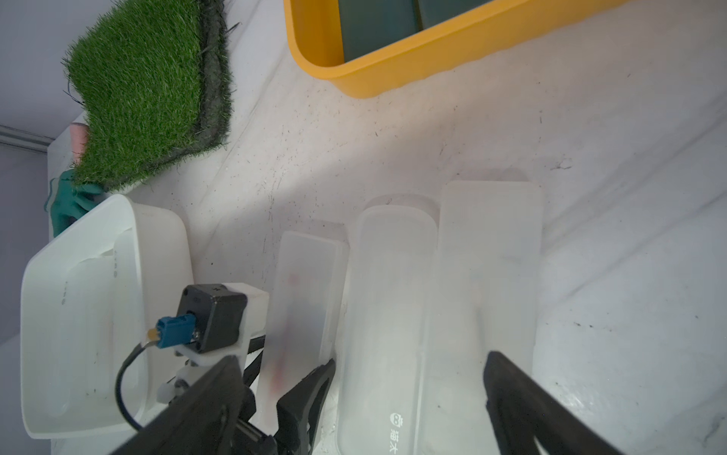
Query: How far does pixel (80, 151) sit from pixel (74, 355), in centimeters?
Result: 33.1
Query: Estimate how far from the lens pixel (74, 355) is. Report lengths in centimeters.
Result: 39.3
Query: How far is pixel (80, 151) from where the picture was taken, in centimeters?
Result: 46.9
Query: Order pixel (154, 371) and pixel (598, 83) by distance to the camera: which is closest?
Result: pixel (598, 83)
